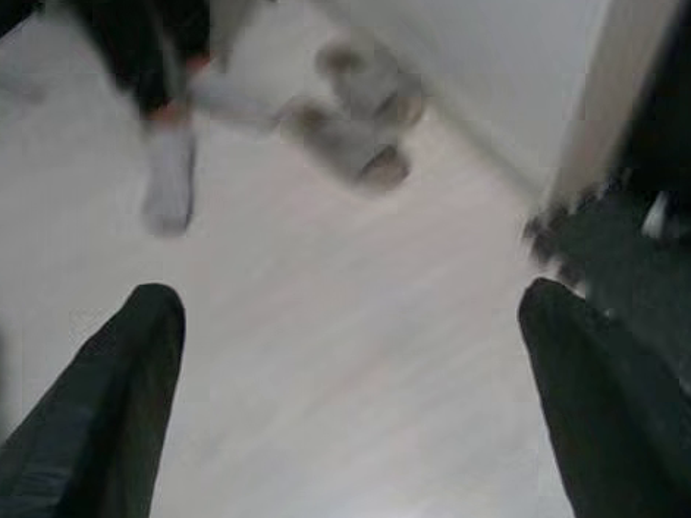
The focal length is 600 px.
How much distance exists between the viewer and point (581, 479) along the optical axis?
0.085 meters

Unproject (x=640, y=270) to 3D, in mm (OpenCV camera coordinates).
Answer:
(428, 17, 900)

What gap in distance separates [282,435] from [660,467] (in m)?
0.838

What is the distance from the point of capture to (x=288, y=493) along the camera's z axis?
2.719 ft

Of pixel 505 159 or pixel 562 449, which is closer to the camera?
pixel 562 449

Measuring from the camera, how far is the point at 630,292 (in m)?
0.887

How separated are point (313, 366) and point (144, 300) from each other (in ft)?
2.728

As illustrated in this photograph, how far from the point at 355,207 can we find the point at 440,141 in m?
0.201

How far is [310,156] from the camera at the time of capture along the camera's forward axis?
3.696 feet

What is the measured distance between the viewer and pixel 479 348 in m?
0.890

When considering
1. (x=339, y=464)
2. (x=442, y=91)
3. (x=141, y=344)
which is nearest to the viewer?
(x=141, y=344)

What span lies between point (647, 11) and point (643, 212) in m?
0.342

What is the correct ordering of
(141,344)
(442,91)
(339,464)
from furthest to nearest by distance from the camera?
(442,91)
(339,464)
(141,344)

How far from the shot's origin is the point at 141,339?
79 millimetres

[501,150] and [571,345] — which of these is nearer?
[571,345]

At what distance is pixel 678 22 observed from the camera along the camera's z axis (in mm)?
734

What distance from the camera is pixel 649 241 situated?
91.8 centimetres

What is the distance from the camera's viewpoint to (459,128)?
1070 millimetres

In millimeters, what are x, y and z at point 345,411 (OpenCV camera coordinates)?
(-2, 219, 871)

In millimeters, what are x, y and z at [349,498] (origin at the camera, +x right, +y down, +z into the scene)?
(5, 321, 818)

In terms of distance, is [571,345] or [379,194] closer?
[571,345]

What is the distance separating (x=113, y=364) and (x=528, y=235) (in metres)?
0.944

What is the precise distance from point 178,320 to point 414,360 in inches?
32.16
